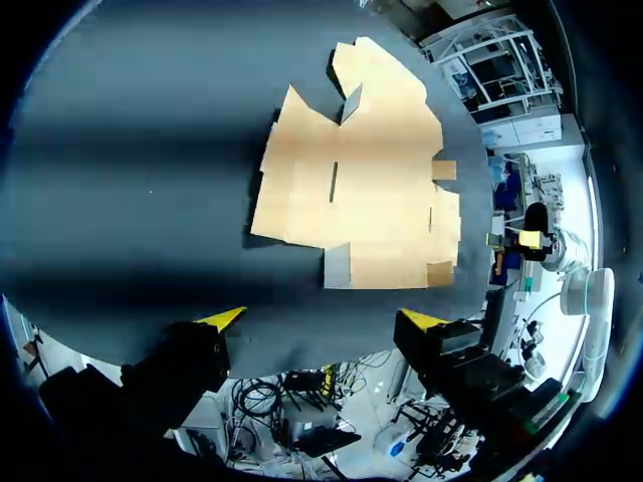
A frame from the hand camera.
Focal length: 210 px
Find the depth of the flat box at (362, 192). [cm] 23.1 centimeters
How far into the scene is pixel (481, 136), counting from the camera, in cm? 58.5 centimeters
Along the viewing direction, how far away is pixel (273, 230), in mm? 167 millimeters
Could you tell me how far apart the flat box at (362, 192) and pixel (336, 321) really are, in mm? 145 millimeters
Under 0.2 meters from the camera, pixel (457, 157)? no
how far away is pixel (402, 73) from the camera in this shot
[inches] 11.4 inches
